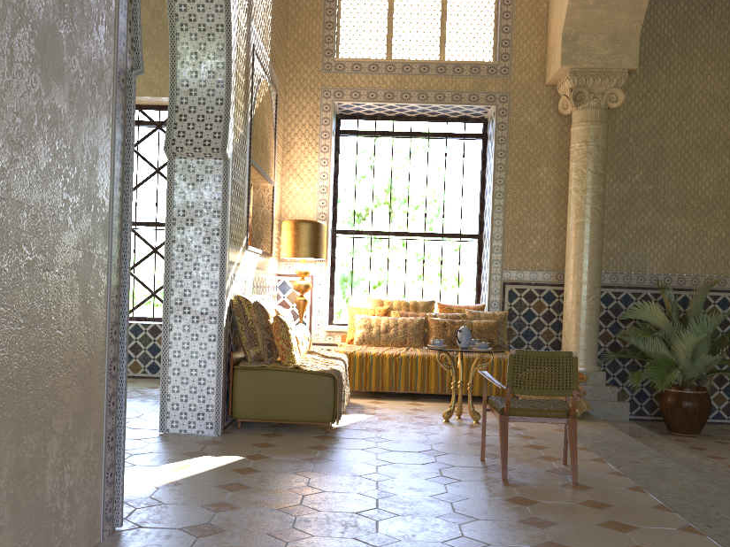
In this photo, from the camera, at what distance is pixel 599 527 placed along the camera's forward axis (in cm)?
578

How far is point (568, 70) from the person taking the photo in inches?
503

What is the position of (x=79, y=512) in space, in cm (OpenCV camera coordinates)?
(-170, 143, 456)

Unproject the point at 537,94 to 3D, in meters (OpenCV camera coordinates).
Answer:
(2.96, -3.08, 13.76)

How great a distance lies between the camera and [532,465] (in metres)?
7.88

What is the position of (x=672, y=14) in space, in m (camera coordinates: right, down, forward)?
(5.22, -4.40, 13.76)

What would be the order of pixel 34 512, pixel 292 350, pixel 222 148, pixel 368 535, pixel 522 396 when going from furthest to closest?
pixel 522 396
pixel 292 350
pixel 222 148
pixel 368 535
pixel 34 512

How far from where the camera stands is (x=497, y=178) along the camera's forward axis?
540 inches

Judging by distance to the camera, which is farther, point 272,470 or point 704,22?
point 704,22

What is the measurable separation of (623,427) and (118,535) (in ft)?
27.9

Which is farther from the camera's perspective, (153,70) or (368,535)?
(153,70)

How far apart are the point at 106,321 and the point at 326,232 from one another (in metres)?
8.89

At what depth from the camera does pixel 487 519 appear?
19.3 ft

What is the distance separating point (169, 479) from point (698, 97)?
36.9 ft

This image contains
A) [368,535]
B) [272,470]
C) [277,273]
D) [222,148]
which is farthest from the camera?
[277,273]

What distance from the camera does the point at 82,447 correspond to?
15.1 feet

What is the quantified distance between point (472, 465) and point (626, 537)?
7.57 ft

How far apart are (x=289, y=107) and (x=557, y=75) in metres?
4.54

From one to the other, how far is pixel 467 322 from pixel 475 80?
4.23 metres

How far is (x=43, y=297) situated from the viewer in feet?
13.1

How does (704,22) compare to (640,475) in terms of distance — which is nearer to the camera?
(640,475)

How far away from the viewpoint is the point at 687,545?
5.46 meters

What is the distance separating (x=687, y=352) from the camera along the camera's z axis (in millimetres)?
11851
